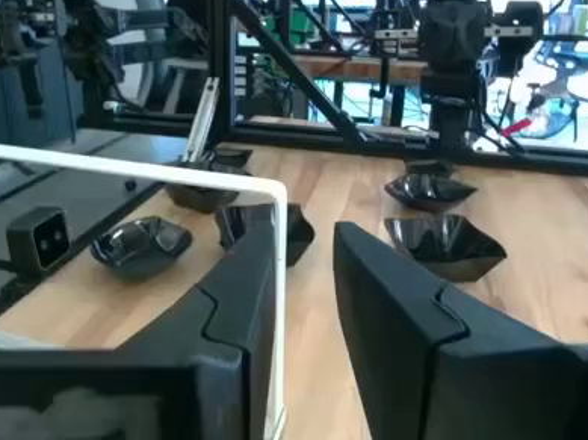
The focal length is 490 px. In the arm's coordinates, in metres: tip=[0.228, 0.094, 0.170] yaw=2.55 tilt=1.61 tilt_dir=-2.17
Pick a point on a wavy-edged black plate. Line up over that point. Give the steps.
Wavy-edged black plate: pixel (440, 238)
Spot straight below the gripper: below the image
Gap right in the image: about 0.146 m
Gap up in the image: about 0.319 m
Image right, in the arm's axes = (cos(yaw), sin(yaw)) = (cos(2.55), sin(2.55)) = (-0.830, 0.558)
Image up, in the arm's axes = (-sin(yaw), cos(yaw)) = (-0.558, -0.830)
Move = gap right * image right + gap up * image up = 0.146 * (-0.830, 0.558) + 0.319 * (-0.558, -0.830) = (-0.299, -0.183) m
Goal = tip + move = (0.228, 0.094) + (-0.299, -0.183) = (-0.071, -0.089) m
Length of the move = sqrt((-0.299)^2 + (-0.183)^2) = 0.351 m
Lined up to begin with (within 0.02 m)? 0.351 >= 0.02, so no
